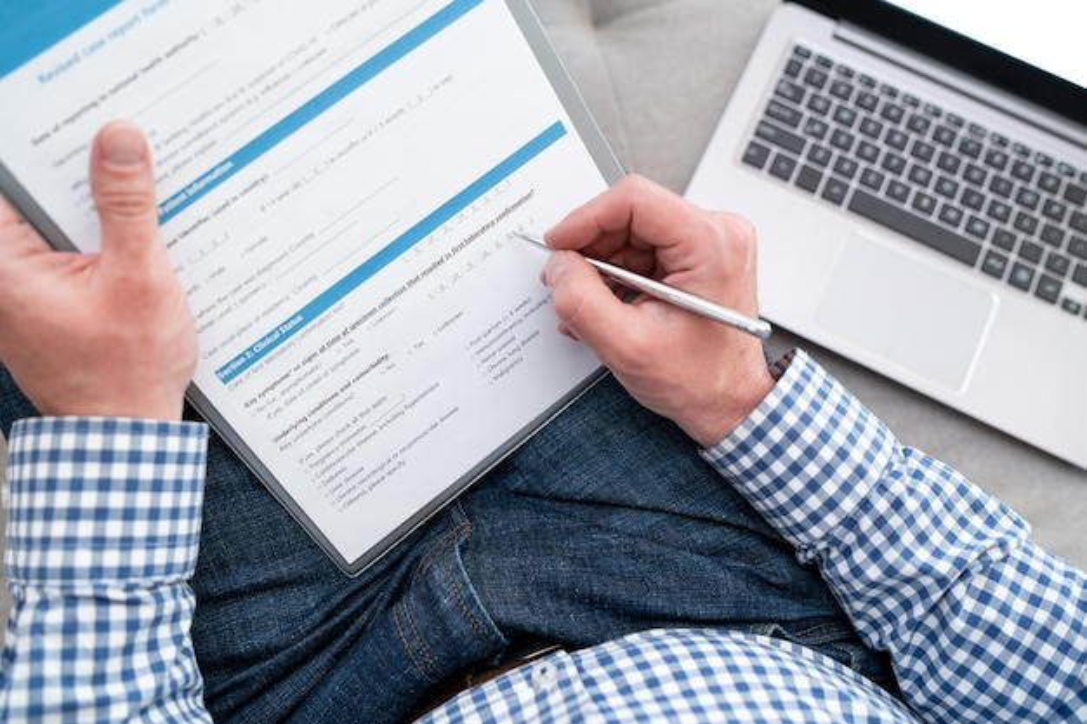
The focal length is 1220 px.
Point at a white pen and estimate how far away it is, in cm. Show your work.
Position in the image: (669, 294)
Edge pixels: (514, 233), (770, 332)
Size in the image = sqrt((770 - 514)^2 + (332 - 233)^2) = 274 px
Actual size ≈ 13.7 cm
Depth = focal length * actual size / size in the image = 1220 * 13.7 / 274 = 61.0 cm
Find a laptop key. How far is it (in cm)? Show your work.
Position in the image: (915, 228)
Edge pixels: (851, 198), (980, 256)
Size in the image = sqrt((980 - 851)^2 + (256 - 198)^2) = 141 px
Actual size ≈ 8.7 cm
Depth = focal length * actual size / size in the image = 1220 * 8.7 / 141 = 75.3 cm
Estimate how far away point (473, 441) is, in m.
0.67
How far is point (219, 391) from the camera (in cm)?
61.2
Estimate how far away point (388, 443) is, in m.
0.65
